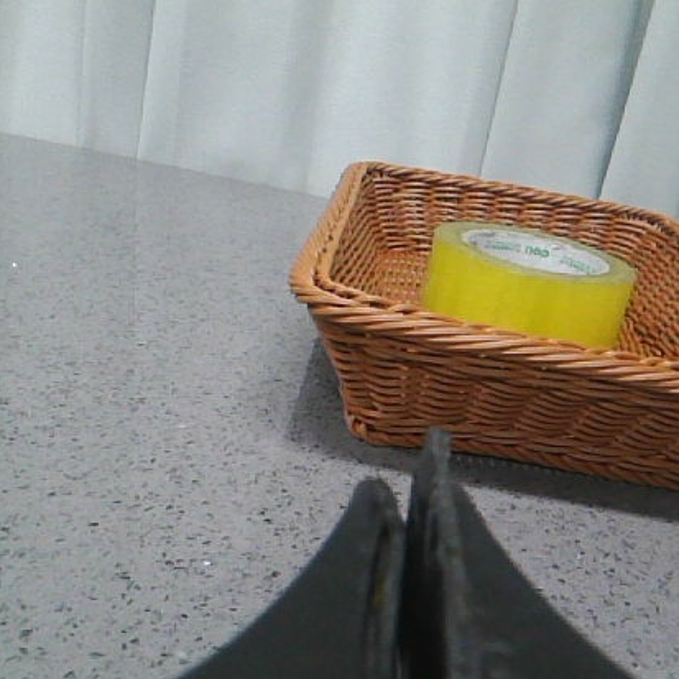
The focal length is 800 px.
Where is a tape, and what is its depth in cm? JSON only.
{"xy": [535, 283], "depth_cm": 38.9}
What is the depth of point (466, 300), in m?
0.404
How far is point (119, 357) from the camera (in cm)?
36.7
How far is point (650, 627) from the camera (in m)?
0.260
